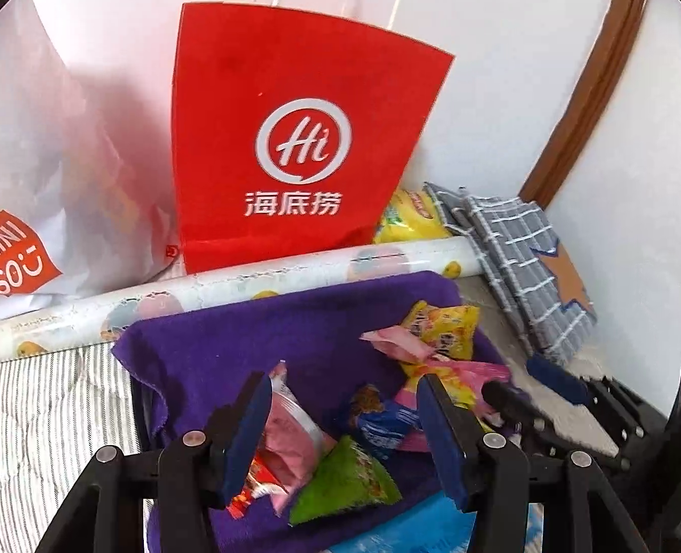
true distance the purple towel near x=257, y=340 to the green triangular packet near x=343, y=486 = 0.159 m
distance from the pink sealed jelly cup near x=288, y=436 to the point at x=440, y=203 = 0.422 m
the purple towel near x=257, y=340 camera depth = 0.279 m
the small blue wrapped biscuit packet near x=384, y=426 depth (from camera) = 0.217 m
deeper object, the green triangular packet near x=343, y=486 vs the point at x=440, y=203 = the point at x=440, y=203
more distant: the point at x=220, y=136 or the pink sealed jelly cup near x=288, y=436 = the point at x=220, y=136
